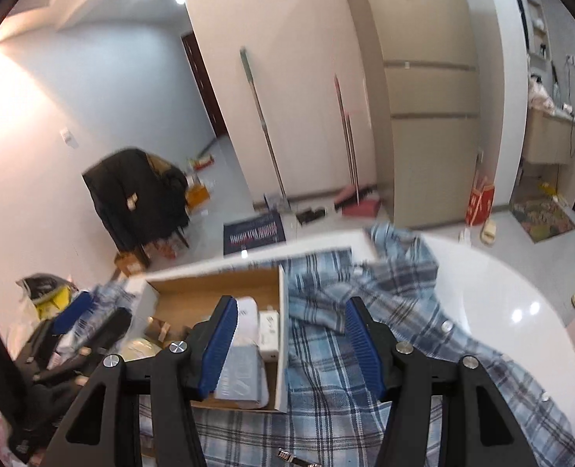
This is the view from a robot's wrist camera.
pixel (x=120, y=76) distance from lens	171.5 cm
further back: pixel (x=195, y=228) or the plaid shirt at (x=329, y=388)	pixel (x=195, y=228)
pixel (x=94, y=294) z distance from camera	42.1 cm
